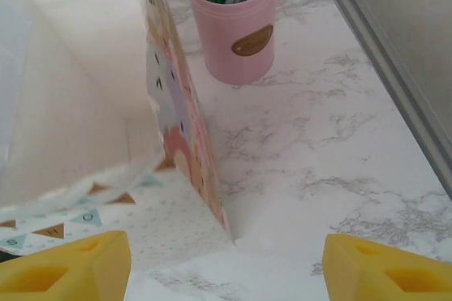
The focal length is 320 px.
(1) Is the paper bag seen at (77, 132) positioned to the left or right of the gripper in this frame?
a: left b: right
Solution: a: left
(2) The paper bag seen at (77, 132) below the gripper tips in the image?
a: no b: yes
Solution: a: no
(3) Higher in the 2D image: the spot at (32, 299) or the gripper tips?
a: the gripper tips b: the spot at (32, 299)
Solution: a: the gripper tips
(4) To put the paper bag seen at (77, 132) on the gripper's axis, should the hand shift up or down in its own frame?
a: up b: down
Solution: b: down
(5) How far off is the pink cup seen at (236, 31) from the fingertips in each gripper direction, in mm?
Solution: 10 millimeters to the right; 17 millimeters up; 307 millimeters forward.
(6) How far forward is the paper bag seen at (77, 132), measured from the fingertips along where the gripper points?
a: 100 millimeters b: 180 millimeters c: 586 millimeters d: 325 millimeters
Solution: b: 180 millimeters
